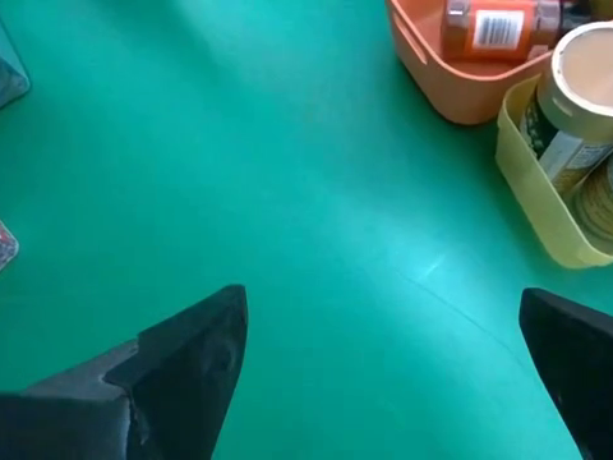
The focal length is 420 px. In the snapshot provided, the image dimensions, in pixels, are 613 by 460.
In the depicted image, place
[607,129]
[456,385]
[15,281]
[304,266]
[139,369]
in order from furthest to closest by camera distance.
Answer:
[15,281] > [304,266] > [456,385] > [607,129] > [139,369]

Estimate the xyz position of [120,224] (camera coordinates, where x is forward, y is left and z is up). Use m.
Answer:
(0.365, 0.154, 0.005)

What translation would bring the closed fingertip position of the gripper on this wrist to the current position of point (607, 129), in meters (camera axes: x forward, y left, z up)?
(0.094, -0.136, 0.072)

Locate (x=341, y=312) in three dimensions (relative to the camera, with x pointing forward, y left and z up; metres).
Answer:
(0.303, -0.027, -0.060)

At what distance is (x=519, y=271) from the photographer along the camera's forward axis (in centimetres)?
28.4

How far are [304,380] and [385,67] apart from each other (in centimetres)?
26.9

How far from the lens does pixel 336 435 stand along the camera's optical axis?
27.8 centimetres

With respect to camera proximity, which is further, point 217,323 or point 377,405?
point 377,405

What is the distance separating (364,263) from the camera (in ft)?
1.019

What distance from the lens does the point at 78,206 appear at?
379 millimetres

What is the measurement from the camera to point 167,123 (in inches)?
15.32

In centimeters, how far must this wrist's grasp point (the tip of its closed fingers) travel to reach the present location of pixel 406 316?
19.6

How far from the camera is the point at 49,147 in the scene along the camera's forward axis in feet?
1.335

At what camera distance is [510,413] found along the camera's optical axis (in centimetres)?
25.9

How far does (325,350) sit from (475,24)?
272 millimetres

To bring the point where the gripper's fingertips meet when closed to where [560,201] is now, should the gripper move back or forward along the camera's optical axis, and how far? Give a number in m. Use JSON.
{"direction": "forward", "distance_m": 0.120}

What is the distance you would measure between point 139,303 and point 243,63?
0.231 meters

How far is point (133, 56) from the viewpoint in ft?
1.388

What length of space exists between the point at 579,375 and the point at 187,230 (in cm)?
31.2

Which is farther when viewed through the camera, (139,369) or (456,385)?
(456,385)

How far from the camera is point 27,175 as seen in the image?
15.80 inches

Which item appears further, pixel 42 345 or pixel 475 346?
pixel 42 345

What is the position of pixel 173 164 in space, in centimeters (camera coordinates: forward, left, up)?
(37.4, 11.4, 5.7)

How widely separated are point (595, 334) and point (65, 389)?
0.291 ft

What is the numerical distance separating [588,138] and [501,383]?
16.5 cm

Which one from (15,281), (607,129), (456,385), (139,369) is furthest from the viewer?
(15,281)

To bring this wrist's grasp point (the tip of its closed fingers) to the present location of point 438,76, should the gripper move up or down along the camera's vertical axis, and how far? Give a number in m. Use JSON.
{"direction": "up", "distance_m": 0.125}
